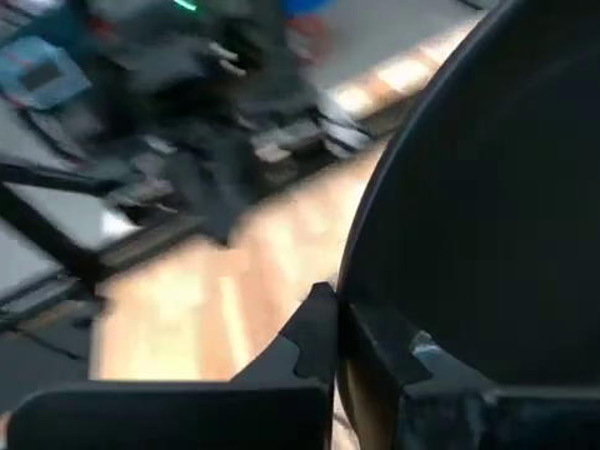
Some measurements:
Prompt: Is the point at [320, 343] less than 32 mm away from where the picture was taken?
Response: nope

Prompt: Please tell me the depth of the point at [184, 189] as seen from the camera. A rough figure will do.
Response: Roughly 288 mm from the viewpoint.

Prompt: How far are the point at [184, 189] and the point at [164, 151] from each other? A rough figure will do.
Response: Estimated: 35 mm.

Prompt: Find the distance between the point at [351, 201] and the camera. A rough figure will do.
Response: The point at [351, 201] sits about 529 mm away.

